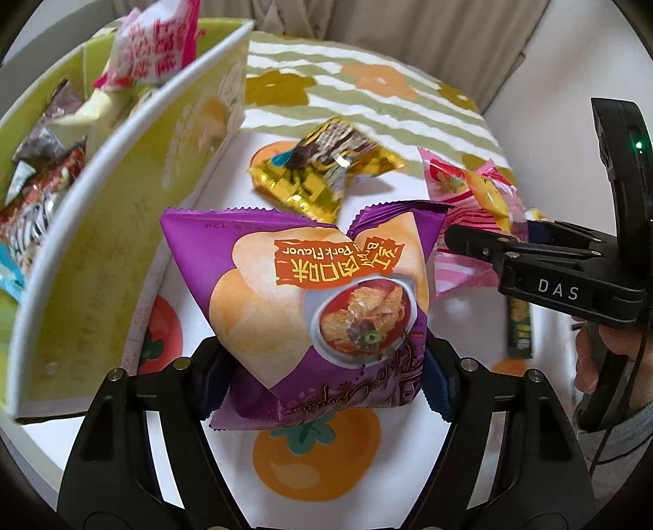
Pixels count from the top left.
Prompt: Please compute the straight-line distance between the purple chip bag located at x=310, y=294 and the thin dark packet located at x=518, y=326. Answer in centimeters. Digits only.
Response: 25.0

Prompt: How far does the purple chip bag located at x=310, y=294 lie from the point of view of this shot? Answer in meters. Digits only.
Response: 0.077

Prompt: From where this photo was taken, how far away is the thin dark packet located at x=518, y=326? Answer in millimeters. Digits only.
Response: 198

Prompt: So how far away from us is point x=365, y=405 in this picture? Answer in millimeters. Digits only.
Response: 88

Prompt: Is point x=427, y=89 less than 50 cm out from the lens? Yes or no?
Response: No

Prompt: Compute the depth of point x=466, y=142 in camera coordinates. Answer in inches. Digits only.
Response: 27.1

